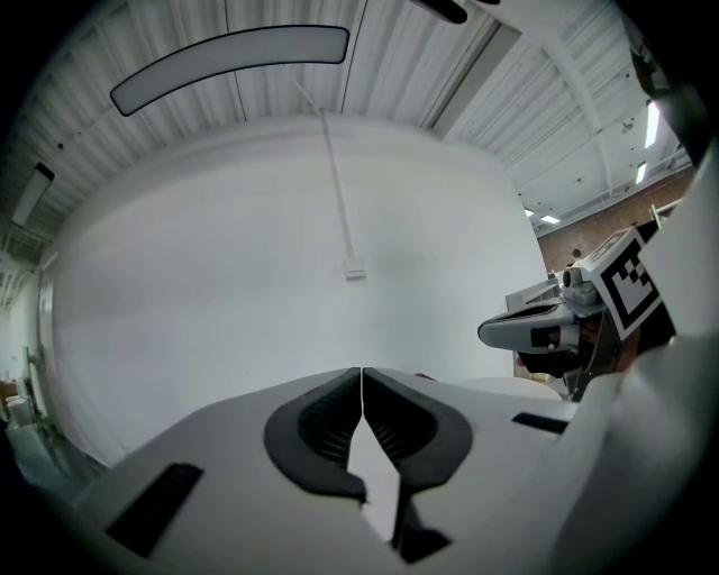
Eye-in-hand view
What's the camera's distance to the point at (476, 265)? Approx. 93.2 cm.
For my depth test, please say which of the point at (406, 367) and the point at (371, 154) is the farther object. The point at (371, 154).
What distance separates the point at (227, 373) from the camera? Approx. 54.8 cm.
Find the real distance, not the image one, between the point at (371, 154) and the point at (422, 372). Approx. 127.1 cm.
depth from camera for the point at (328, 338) Approx. 67.1 cm.
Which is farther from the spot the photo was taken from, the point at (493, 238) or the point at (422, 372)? The point at (493, 238).
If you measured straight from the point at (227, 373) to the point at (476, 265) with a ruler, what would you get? Approx. 141.3 cm.
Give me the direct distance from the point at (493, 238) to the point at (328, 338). Approx. 128.1 cm.
